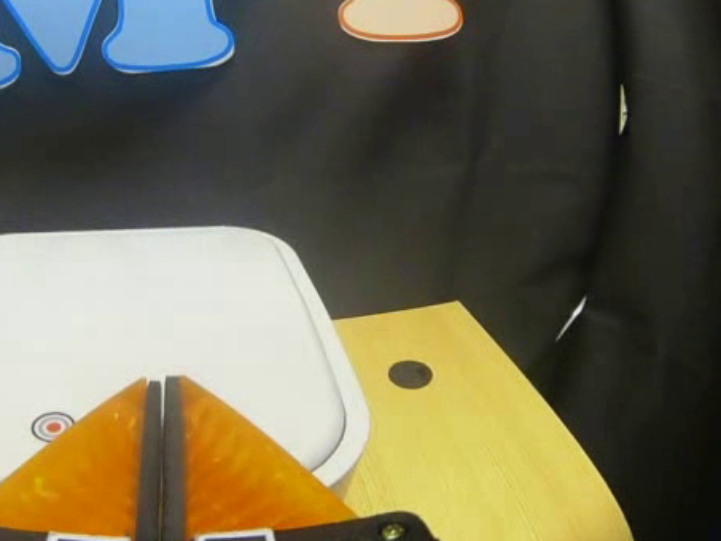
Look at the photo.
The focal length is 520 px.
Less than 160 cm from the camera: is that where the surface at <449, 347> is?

yes

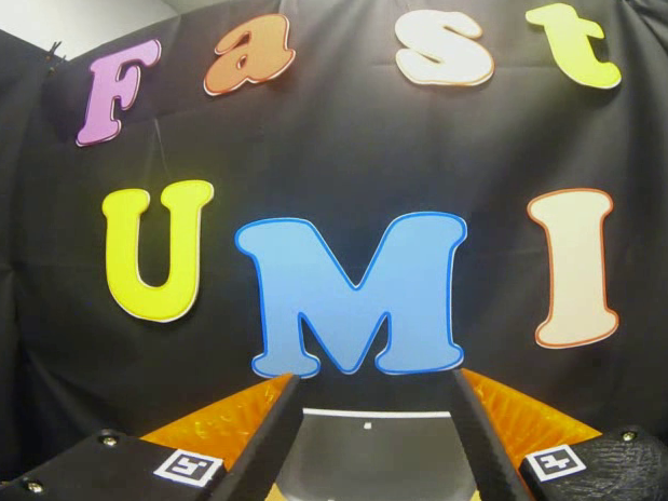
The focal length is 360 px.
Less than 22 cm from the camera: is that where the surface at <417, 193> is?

no

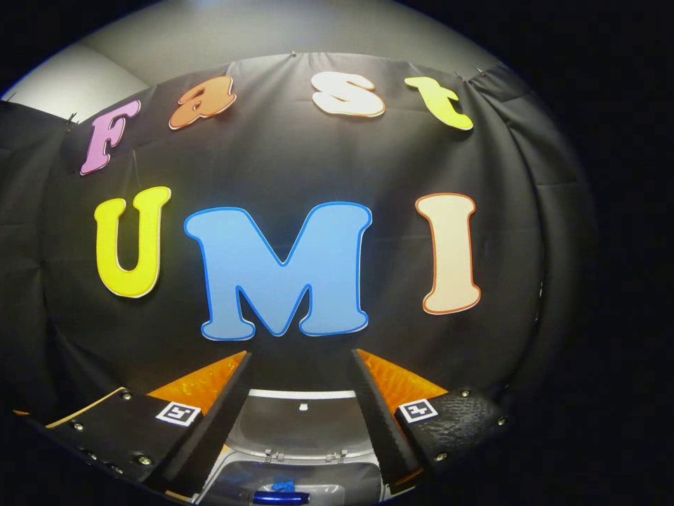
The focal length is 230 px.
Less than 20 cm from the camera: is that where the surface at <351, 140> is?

no

